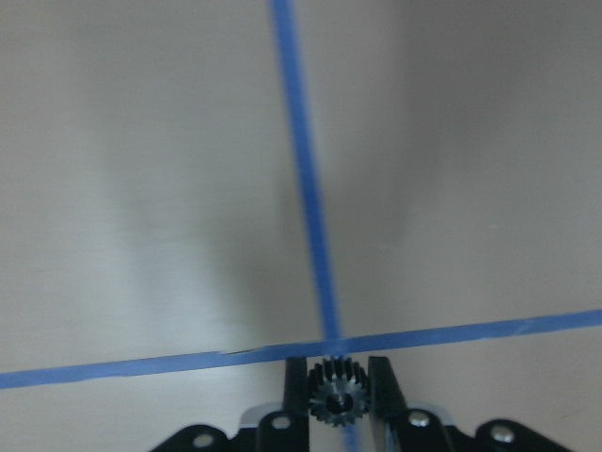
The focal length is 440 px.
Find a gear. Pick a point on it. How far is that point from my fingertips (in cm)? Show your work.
Where the fingertips would meet: at (337, 384), depth ~ 16.0 cm
Gear: at (337, 381), depth ~ 13.9 cm
Ahead = object depth - fingertip depth = 13.9 - 16.0 = -2.1 cm
Right of the fingertips ~ -0.2 cm
Down from the fingertips ~ -0.8 cm
Straight-line distance = sqrt(ahead**2 + right**2 + down**2) = sqrt((-2.1)**2 + (-0.2)**2 + (-0.8)**2) = 2.3 cm
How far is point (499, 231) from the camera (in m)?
0.23
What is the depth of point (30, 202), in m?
0.22
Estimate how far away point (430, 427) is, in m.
0.11
